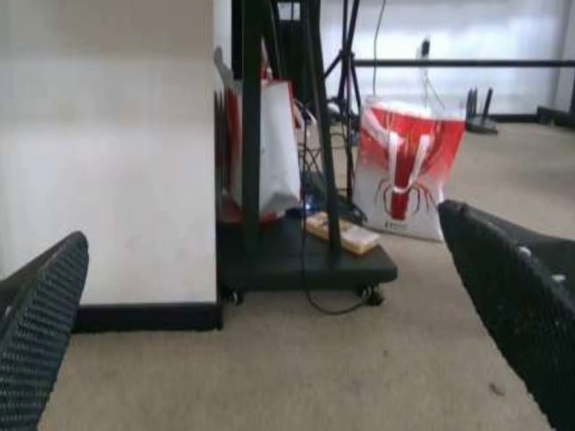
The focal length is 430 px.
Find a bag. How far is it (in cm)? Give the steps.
Pixel: (409, 142)
Endpoints: (357, 159), (447, 176)
Size in pixels = √((447 - 357)² + (176 - 159)²) = 92 px
Physical size ≈ 25.6 cm
Distance = focal length · physical size / size in pixels = 430 · 25.6 / 92 = 119.7 cm
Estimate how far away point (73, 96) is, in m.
0.777
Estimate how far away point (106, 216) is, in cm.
83.4
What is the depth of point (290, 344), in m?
0.858
